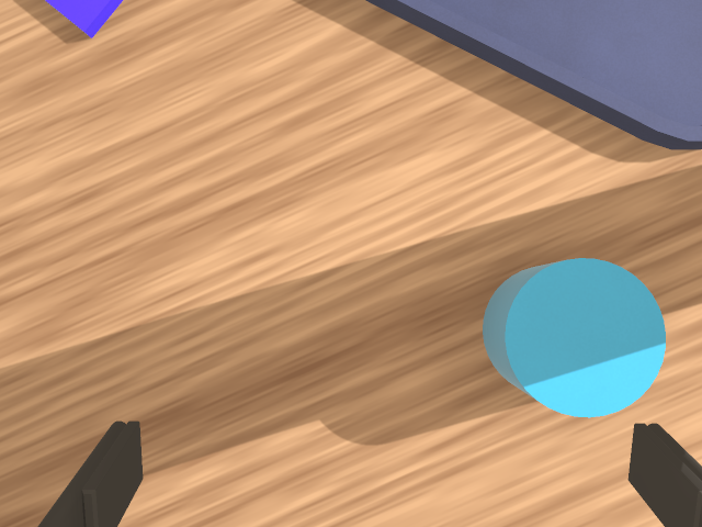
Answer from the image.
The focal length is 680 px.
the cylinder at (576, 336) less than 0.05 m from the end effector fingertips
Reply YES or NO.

NO.

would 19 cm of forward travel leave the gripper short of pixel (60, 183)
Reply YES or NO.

NO.

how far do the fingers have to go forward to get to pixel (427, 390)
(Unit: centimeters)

10.7 cm.

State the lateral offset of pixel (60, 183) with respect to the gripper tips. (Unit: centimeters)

11.3 cm left.

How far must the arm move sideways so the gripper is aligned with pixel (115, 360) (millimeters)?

91 mm left.

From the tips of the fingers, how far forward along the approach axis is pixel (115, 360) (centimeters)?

11.7 cm.

